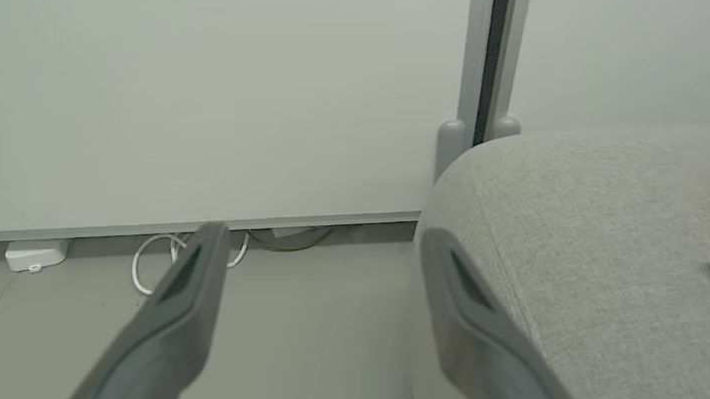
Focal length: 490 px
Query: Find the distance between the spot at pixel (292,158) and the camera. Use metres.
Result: about 0.726 m
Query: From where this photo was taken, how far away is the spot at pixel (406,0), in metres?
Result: about 0.615 m
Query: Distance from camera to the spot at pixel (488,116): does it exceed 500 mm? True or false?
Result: true
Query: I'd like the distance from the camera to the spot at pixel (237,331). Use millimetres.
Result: about 685 mm
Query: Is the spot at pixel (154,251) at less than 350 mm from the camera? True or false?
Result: false
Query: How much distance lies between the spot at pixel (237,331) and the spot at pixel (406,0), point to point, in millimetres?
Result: about 501 mm
